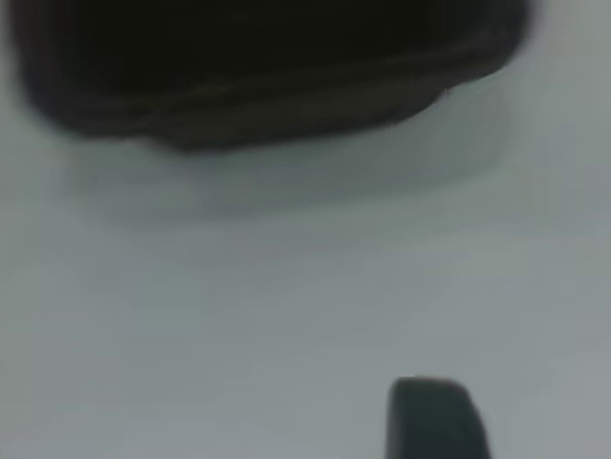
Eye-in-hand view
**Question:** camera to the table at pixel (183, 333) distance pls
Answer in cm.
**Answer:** It's about 50.6 centimetres away.

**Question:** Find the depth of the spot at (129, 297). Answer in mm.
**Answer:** The spot at (129, 297) sits about 512 millimetres away.

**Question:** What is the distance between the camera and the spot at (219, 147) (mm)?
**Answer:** 528 millimetres or so.

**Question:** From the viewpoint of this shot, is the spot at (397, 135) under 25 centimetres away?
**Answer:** No.

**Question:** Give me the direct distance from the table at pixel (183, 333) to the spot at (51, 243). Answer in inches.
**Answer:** About 2.8 inches.

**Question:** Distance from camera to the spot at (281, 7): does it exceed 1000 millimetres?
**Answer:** No.

